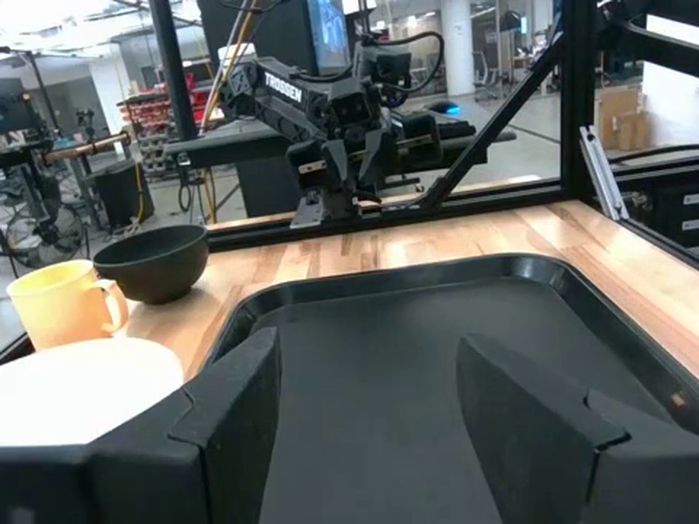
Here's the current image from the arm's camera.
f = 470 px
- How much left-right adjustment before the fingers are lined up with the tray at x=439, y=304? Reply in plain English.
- The lateral offset of the tray at x=439, y=304 from the gripper fingertips is 0.113 meters right.
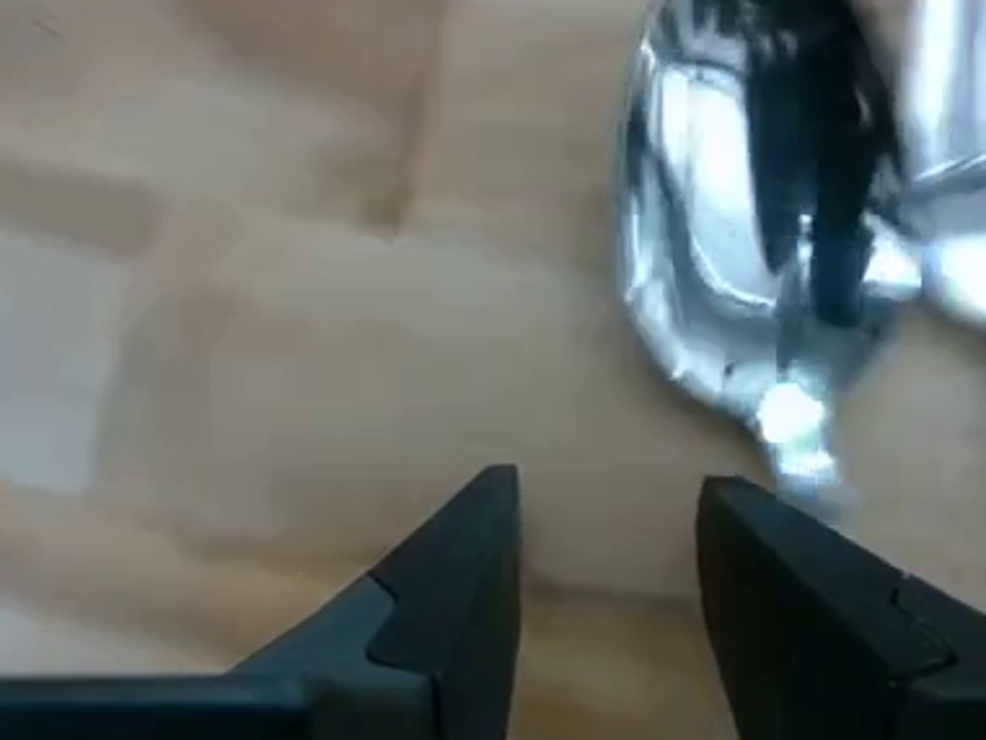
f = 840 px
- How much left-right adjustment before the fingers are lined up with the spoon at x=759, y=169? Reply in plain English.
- The lateral offset of the spoon at x=759, y=169 from the gripper fingertips is 0.018 meters right.
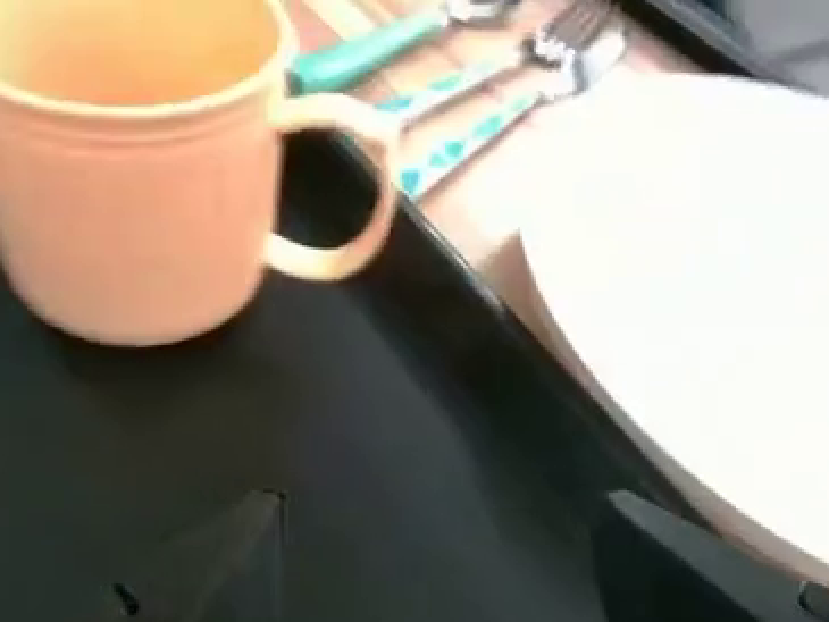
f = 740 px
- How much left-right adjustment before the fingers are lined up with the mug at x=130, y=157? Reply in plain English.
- The lateral offset of the mug at x=130, y=157 from the gripper fingertips is 0.070 meters left.
